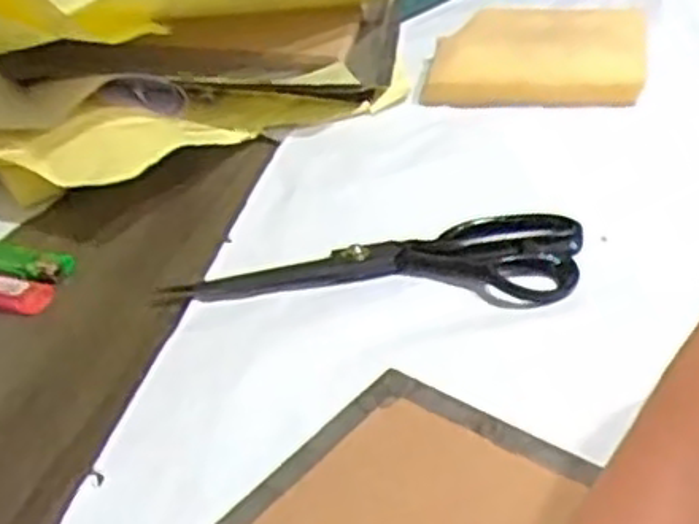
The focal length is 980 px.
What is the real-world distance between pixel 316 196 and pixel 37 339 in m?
0.210

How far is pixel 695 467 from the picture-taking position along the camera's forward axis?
1.114 feet

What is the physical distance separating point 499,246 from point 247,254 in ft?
0.519

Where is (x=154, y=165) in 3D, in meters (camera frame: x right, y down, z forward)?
(-0.126, -0.062, 0.638)

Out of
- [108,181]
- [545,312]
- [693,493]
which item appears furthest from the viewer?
[108,181]

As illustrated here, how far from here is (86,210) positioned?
0.650m

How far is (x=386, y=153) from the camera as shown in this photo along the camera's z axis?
27.89 inches

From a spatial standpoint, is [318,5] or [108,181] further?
[318,5]

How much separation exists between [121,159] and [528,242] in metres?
0.266

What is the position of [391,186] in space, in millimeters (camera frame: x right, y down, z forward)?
(30, -54, 696)

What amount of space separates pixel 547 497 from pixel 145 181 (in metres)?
0.350

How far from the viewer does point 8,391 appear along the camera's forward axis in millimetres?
535

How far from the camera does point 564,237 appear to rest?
23.14 inches

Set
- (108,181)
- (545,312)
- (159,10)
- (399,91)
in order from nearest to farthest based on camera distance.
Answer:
(545,312) → (108,181) → (159,10) → (399,91)

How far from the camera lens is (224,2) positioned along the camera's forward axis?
28.97 inches

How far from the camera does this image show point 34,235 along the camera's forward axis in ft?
2.137

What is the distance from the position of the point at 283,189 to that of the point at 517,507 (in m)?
0.316

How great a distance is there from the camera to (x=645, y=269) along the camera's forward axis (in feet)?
2.460

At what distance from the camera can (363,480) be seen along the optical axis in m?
0.441

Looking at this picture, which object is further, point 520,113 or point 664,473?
point 520,113

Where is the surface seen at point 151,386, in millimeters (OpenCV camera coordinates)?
(-103, 65, 513)

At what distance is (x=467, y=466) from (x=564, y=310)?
0.140 m

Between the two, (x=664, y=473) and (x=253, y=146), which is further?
(x=253, y=146)
